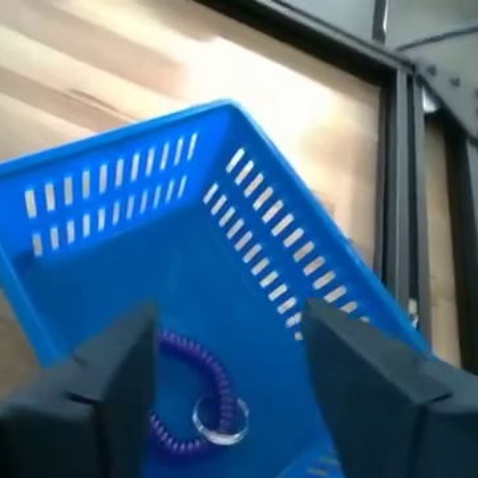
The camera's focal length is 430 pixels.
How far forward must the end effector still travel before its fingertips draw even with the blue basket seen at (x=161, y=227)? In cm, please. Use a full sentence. The blue basket seen at (x=161, y=227) lies ahead of the gripper tips, along the gripper axis, by 9.9 centimetres.
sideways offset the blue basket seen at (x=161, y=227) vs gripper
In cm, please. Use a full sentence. Centering the tool tip on the blue basket seen at (x=161, y=227) calls for a sideways translation of 2.8 centimetres to the left.
